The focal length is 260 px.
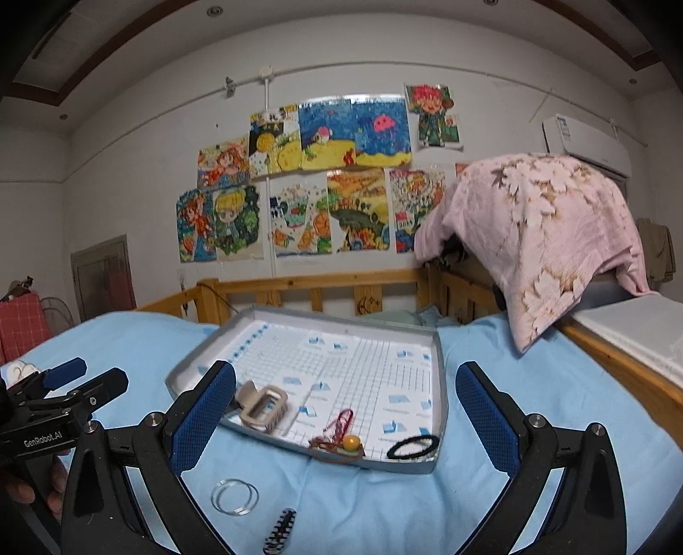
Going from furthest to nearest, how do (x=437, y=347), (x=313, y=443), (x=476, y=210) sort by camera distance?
(x=476, y=210)
(x=437, y=347)
(x=313, y=443)

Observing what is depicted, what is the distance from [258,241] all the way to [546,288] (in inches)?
44.06

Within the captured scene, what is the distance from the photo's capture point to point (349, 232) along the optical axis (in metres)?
1.13

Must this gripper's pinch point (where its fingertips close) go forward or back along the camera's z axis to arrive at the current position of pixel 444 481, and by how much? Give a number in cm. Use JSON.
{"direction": "forward", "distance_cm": 4.8}

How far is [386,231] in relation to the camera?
3.674 ft

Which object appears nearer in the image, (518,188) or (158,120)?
(518,188)

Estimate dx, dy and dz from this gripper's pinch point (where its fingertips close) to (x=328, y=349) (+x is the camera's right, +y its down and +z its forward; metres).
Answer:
(-0.026, 0.062, 0.283)

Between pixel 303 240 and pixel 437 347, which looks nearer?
pixel 437 347

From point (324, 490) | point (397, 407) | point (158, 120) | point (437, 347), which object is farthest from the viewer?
point (158, 120)

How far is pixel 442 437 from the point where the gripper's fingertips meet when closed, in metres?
0.17

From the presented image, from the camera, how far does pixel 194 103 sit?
1018 mm

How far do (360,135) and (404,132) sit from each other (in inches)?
8.11

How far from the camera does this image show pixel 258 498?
178 millimetres

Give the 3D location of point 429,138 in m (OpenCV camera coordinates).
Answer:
(0.393, -0.682, 1.017)

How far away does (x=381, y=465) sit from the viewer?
8.04 inches

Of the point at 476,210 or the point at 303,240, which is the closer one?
the point at 476,210

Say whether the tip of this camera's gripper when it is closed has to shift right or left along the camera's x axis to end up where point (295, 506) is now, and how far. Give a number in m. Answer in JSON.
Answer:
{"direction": "left", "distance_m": 0.045}

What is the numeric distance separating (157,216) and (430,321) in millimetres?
1493

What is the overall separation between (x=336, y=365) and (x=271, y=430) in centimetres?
14.7

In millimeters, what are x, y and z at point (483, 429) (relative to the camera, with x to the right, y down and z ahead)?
(49, 49, 72)

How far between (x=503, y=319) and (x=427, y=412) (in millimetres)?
220

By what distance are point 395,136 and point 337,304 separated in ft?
2.66

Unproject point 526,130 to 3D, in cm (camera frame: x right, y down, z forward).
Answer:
(97.4, -83.9, 95.2)

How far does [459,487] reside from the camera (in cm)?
16.1

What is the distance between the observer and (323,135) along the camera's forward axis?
41.11 inches

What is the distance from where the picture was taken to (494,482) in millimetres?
148

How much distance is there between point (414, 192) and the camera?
107.5 cm
